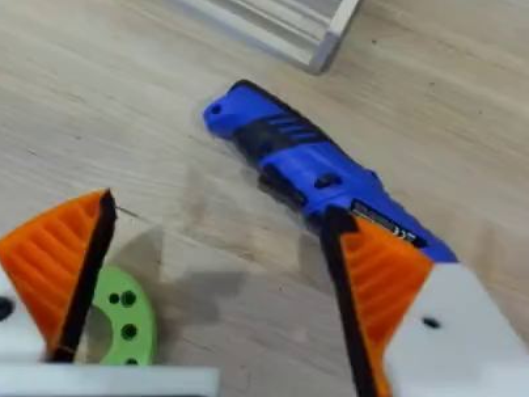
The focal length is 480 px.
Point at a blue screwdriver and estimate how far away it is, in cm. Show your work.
Pixel: (309, 153)
Endpoints: (303, 217), (351, 159)
Size in pixels = √((351 - 303)² + (217 - 159)²) = 75 px
True size ≈ 4.7 cm
Distance from the camera = focal length · true size / size in pixels = 480 · 4.7 / 75 = 30.1 cm
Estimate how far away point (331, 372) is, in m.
0.303
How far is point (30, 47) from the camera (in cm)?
34.3
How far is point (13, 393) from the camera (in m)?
0.113
